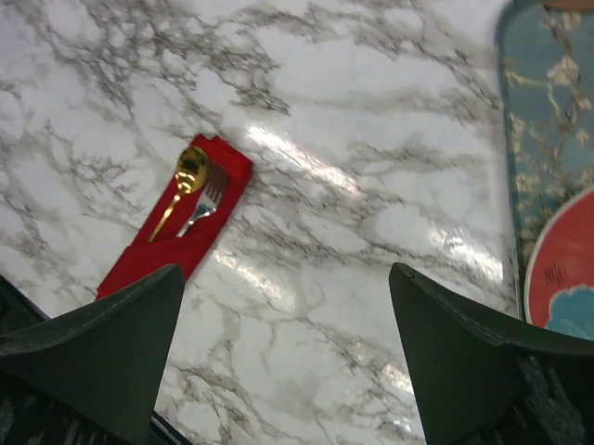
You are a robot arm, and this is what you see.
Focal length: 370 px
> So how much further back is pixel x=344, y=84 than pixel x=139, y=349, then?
about 26.9 centimeters
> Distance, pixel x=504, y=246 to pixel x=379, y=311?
about 13.2 centimeters
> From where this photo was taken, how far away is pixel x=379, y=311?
about 36.2 centimeters
